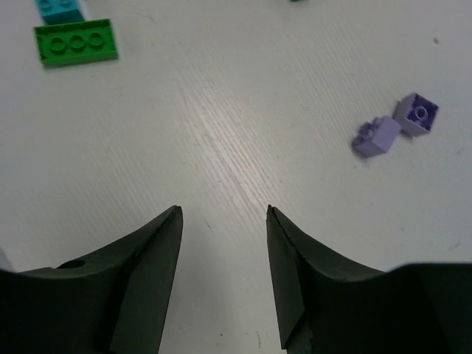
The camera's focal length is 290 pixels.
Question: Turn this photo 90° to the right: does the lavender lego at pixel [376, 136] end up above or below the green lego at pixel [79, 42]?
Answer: below

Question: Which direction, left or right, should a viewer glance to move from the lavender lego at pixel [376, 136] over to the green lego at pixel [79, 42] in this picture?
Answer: left

